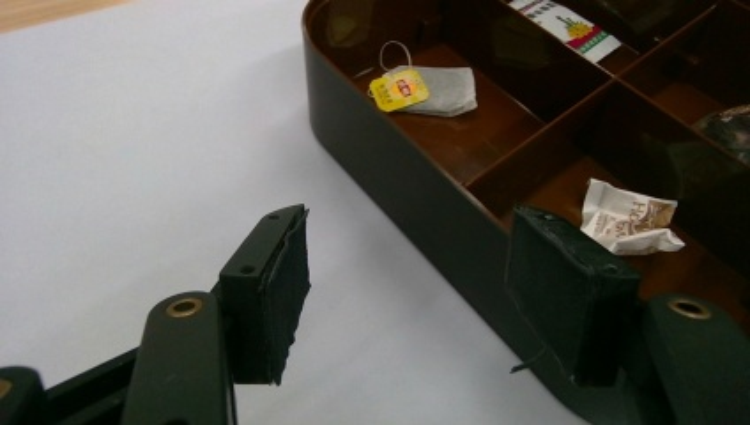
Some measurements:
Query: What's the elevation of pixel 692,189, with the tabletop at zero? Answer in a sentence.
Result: Pixel 692,189 is 2.6 centimetres above the tabletop.
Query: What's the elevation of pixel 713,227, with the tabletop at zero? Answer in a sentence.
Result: Pixel 713,227 is 1.6 centimetres above the tabletop.
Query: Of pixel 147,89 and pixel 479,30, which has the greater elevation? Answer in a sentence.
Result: Of pixel 147,89 and pixel 479,30, pixel 479,30 is higher.
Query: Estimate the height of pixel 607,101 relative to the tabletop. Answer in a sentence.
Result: Pixel 607,101 is 3.8 centimetres above the tabletop.
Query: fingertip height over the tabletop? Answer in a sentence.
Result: The fingertips are 7.3 centimetres off the tabletop.
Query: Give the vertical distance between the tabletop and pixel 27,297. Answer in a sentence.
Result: Pixel 27,297 is 0.0 centimetres above the tabletop.
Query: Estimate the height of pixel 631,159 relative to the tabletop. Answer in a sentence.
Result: Relative to the tabletop, the height of pixel 631,159 is 1.8 centimetres.
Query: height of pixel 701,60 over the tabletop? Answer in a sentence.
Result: Pixel 701,60 is 2.0 centimetres above the tabletop.
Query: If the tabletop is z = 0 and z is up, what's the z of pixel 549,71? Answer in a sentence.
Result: Measured up from the tabletop, pixel 549,71 is at 3.2 centimetres.
